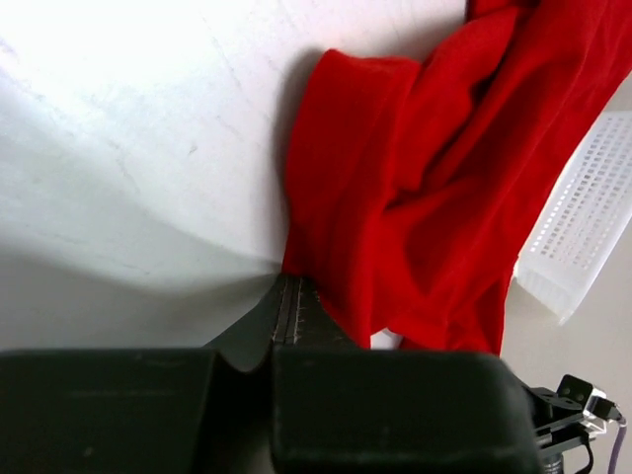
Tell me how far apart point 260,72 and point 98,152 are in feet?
0.148

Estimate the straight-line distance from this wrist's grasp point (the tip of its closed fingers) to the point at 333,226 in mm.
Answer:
32

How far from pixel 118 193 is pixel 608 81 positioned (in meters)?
0.395

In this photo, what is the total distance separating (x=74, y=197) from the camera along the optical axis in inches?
3.12

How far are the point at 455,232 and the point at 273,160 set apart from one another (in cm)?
10.3

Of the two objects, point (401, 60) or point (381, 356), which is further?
point (401, 60)

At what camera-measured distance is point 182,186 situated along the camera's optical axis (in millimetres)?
98

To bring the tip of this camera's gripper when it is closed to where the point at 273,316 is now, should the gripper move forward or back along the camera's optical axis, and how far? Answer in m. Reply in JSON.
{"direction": "back", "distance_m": 0.049}

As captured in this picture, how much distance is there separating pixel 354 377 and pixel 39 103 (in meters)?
0.072

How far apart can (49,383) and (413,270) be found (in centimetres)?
16.6

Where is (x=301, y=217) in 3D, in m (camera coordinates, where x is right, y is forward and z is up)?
(-0.002, 0.131, 0.008)

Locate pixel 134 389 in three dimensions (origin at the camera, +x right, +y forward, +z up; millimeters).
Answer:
(-15, 32, -12)

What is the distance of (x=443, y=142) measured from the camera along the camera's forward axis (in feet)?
0.595

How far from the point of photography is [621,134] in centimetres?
57.8

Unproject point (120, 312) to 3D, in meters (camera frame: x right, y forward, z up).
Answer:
(-0.049, 0.100, -0.019)

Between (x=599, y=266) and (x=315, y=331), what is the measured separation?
605 mm

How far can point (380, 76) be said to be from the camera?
0.111 metres

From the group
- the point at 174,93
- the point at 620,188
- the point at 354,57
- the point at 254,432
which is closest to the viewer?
the point at 254,432

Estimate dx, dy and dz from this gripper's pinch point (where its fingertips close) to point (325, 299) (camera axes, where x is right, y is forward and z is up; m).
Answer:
(0.011, -0.008, -0.005)

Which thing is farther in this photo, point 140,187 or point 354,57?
point 354,57

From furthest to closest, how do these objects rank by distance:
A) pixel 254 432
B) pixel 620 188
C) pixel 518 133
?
1. pixel 620 188
2. pixel 518 133
3. pixel 254 432

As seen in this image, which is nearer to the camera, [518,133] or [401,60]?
[401,60]

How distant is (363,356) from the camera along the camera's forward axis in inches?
1.34

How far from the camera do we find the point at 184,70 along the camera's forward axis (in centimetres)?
8.5

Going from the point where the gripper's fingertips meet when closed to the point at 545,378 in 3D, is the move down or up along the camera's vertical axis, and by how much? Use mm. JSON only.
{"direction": "down", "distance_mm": 247}

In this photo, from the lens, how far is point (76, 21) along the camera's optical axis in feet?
0.218

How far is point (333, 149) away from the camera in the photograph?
0.384 feet
